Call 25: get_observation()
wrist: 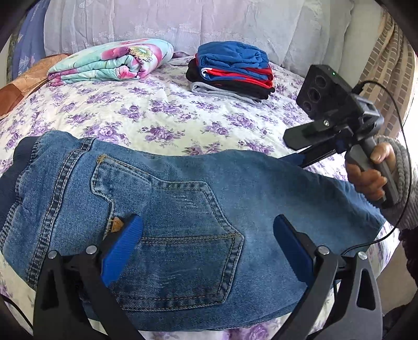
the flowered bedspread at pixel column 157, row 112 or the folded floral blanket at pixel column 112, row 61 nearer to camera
Of the flowered bedspread at pixel column 157, row 112 and the folded floral blanket at pixel column 112, row 61, the one in front from the camera's view is the flowered bedspread.

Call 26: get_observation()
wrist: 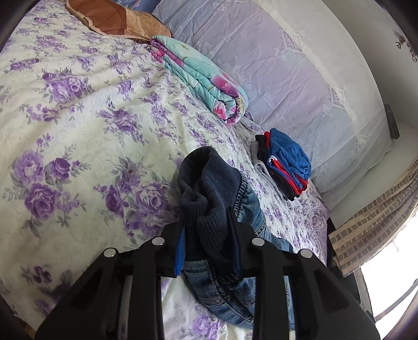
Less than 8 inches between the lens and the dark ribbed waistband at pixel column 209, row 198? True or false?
True.

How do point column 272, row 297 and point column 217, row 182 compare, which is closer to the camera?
Of point column 272, row 297 and point column 217, row 182, the camera is closer to point column 272, row 297.

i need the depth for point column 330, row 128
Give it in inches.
The scene depth at point column 330, row 128 is 30.1 inches.

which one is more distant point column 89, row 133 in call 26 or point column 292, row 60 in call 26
Between point column 89, row 133 in call 26 and point column 292, row 60 in call 26, the object deeper in the scene is point column 292, row 60 in call 26.

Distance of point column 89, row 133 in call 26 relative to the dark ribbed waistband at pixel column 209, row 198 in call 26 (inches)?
Straight-line distance, the dark ribbed waistband at pixel column 209, row 198 in call 26 to point column 89, row 133 in call 26: 4.2 inches.

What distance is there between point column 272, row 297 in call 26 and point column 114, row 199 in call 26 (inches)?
Between point column 272, row 297 in call 26 and point column 114, row 199 in call 26, the distance is 4.0 inches.

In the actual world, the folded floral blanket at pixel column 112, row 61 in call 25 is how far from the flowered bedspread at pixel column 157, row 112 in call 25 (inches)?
The segment joining the folded floral blanket at pixel column 112, row 61 in call 25 and the flowered bedspread at pixel column 157, row 112 in call 25 has a length of 11.9 inches.

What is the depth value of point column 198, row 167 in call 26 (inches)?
The distance from the camera to point column 198, row 167 in call 26 comes out to 5.9 inches.

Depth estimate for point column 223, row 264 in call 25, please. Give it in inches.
The depth of point column 223, row 264 in call 25 is 3.8 inches.

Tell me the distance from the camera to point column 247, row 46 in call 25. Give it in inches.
Point column 247, row 46 in call 25 sits 15.4 inches from the camera.

